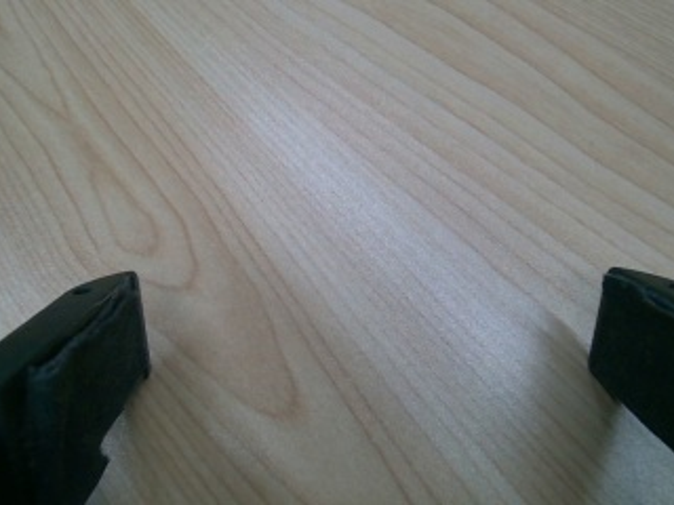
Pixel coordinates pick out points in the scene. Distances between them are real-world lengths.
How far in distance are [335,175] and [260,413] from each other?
0.197 ft

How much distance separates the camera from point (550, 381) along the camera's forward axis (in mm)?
95

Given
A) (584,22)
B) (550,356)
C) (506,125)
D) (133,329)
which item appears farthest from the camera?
(584,22)

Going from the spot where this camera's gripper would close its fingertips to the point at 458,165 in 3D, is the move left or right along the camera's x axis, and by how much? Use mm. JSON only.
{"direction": "right", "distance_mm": 25}

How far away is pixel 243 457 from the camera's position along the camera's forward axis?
8.7cm

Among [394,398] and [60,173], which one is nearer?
[394,398]

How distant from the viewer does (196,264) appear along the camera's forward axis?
0.345 ft

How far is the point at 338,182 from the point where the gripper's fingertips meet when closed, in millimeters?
25

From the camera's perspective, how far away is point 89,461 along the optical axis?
0.210ft

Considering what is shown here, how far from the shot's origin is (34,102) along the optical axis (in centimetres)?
12.7

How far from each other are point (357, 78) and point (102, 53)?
0.255 feet

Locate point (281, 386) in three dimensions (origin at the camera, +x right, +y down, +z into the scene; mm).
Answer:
(-11, 27, 93)

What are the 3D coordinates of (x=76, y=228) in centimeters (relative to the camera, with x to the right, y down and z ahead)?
(-6.3, -0.6, 10.9)

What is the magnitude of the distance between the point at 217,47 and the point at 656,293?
129 millimetres

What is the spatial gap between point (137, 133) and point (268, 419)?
0.274 feet

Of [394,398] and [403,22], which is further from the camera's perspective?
[403,22]

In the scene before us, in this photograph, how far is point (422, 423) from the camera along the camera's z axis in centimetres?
9.1

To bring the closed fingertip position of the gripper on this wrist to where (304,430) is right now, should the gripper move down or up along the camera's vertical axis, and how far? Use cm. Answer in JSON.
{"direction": "down", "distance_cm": 2.8}

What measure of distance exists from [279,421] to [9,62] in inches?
5.25

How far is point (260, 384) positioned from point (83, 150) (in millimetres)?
79

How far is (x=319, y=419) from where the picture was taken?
0.090 metres

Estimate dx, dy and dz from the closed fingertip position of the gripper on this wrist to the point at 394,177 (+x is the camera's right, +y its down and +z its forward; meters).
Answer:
(0.009, -0.026, 0.005)

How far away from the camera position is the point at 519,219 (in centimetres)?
11.3

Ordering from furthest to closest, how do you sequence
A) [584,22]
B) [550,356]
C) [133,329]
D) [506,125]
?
[584,22] → [506,125] → [550,356] → [133,329]

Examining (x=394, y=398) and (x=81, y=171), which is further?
(x=81, y=171)

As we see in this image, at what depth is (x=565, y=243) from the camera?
0.110m

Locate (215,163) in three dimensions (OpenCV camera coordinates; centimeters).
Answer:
(-3.2, -2.3, 11.8)
